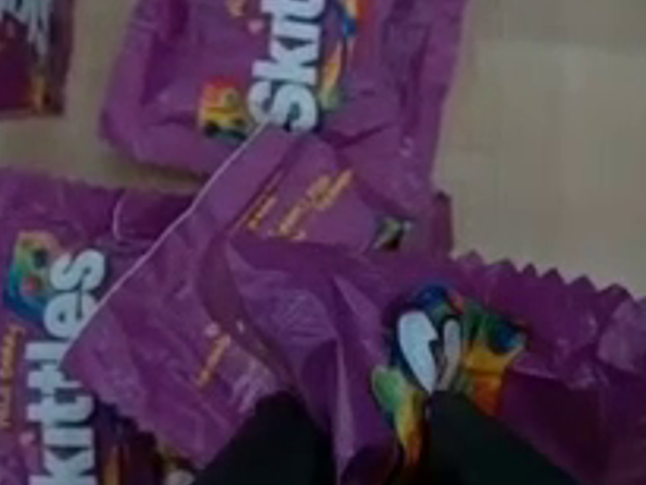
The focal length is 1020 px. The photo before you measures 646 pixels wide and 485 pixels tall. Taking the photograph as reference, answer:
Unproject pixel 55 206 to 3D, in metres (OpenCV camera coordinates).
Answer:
(-0.055, -0.007, 0.206)

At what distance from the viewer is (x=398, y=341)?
104 millimetres

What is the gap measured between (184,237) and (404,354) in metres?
0.10

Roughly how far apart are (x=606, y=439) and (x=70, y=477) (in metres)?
0.12

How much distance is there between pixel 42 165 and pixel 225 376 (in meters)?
0.07

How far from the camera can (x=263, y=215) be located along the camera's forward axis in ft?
0.65

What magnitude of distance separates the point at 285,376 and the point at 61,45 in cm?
13.4

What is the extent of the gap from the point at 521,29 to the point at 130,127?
91 mm

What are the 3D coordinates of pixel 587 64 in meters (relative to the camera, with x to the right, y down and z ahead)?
(0.058, -0.040, 0.235)

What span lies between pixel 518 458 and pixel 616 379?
0.03m

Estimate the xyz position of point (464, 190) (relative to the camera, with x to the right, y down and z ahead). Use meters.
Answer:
(0.030, -0.011, 0.227)

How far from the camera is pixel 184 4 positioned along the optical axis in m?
0.22

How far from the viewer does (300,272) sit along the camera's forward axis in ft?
0.35

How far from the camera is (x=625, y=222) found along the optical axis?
228mm

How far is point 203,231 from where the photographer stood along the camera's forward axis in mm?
196

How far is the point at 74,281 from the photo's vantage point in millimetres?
200

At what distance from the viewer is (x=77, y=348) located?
0.592ft

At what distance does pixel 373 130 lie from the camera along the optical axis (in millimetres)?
218
